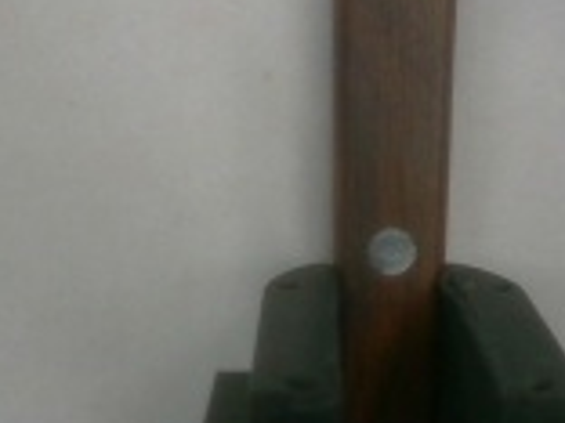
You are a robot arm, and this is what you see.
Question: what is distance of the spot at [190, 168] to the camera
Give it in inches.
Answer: 4.4 inches.

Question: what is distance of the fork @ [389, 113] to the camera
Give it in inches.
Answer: 3.2 inches.

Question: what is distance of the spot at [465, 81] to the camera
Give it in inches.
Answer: 4.4 inches.

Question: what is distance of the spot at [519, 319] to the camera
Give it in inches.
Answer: 3.1 inches.

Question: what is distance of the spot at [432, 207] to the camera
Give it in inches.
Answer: 3.2 inches.

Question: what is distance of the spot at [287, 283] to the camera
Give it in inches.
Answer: 3.8 inches.

